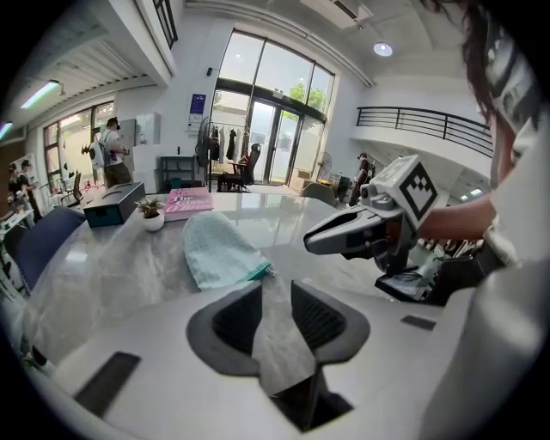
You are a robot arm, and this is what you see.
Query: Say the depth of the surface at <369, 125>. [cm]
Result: Close to 329.1 centimeters.
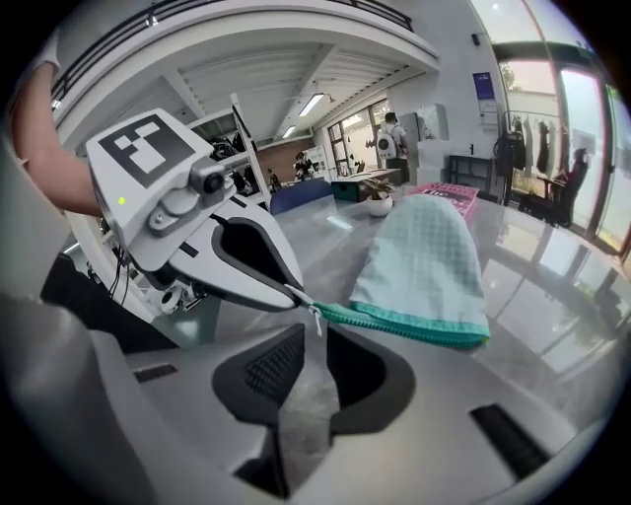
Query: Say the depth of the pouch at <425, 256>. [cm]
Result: Close to 13.6 centimeters.
